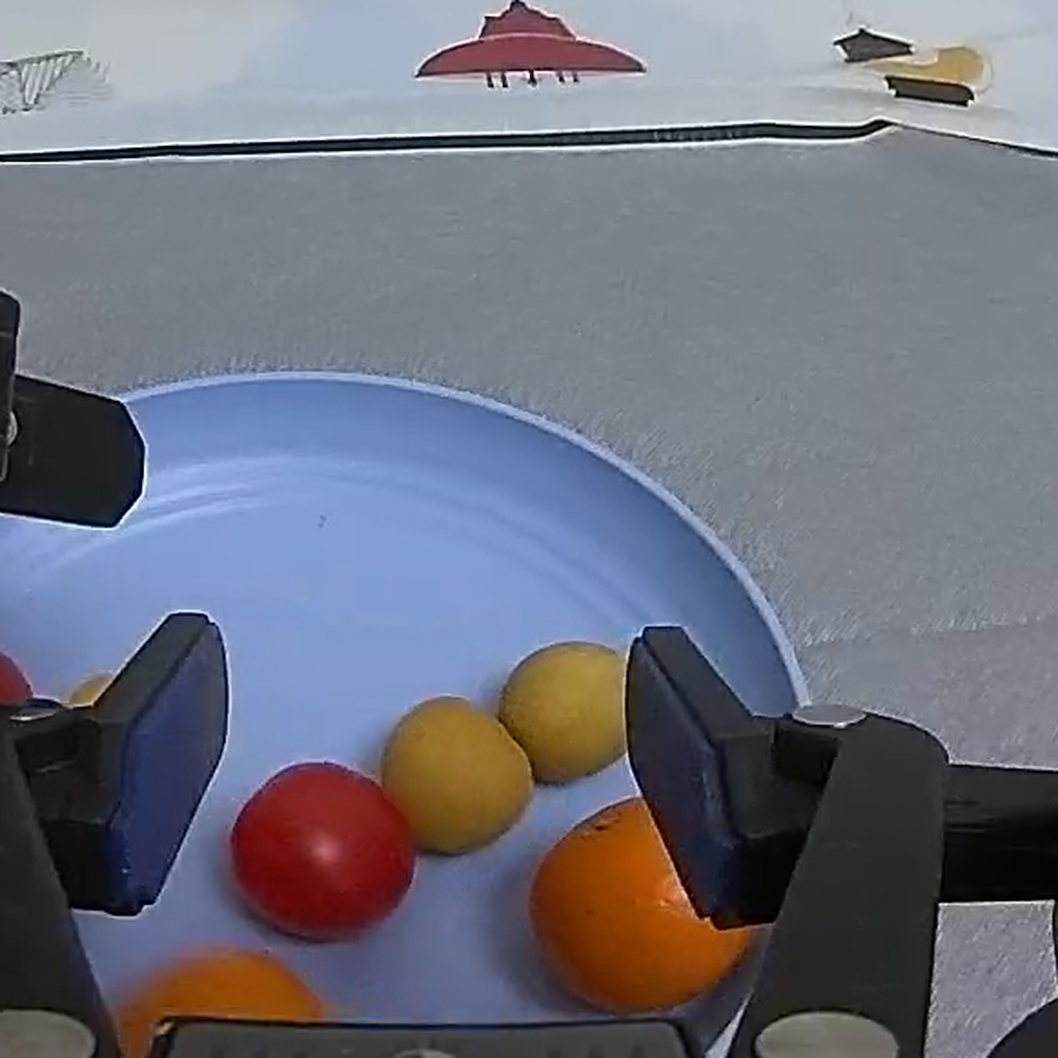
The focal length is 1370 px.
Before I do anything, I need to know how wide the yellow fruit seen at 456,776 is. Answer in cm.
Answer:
Roughly 2.4cm.
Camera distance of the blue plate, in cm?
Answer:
I'd estimate 30.2cm.
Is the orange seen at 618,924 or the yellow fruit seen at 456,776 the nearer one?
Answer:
The orange, I think.
